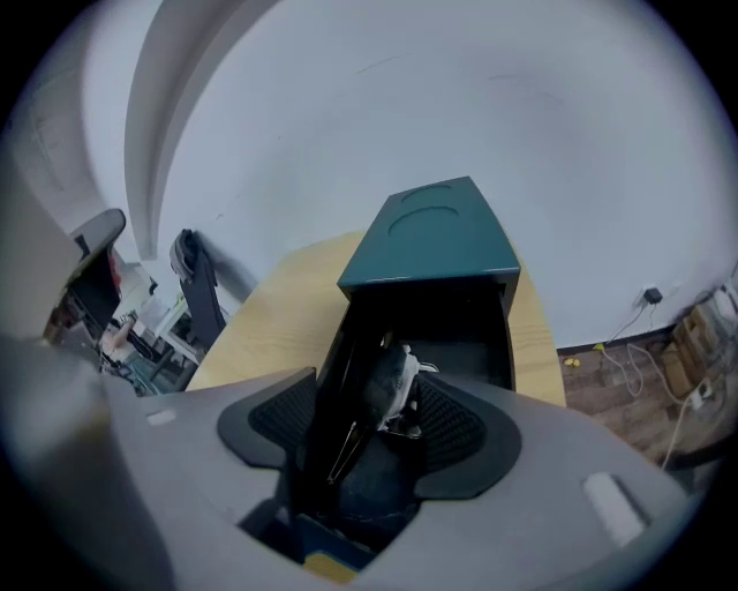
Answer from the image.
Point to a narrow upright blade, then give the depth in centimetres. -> No narrow upright blade in view, so I can't say.
Point to any container. -> (437, 241)
